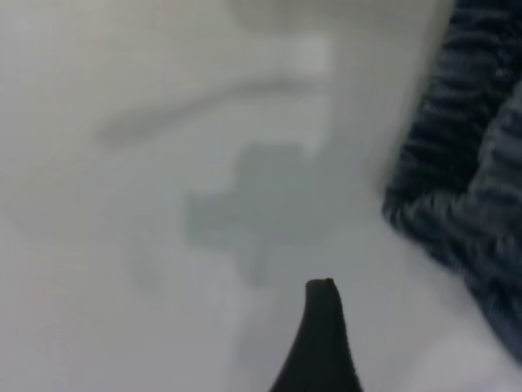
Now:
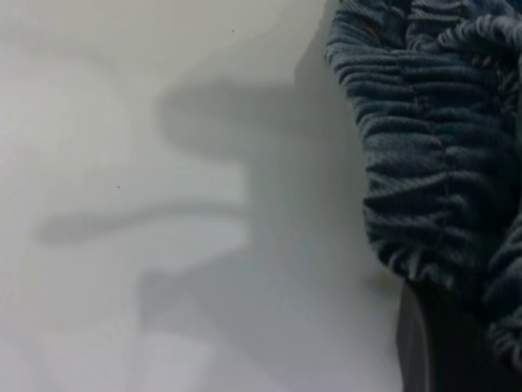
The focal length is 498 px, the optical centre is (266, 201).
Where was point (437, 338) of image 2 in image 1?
on the gripper
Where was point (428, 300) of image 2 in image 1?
on the gripper
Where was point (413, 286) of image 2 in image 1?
on the gripper
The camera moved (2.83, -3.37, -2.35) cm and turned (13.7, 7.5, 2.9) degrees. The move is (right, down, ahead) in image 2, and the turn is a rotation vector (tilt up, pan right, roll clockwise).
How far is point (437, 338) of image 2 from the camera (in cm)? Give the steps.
Match in image 1: it moves with the camera, so can't triangulate
Estimated depth ~ 9.8 cm
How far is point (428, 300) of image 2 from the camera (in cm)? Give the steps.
Match in image 1: it moves with the camera, so can't triangulate
Estimated depth ~ 11.4 cm
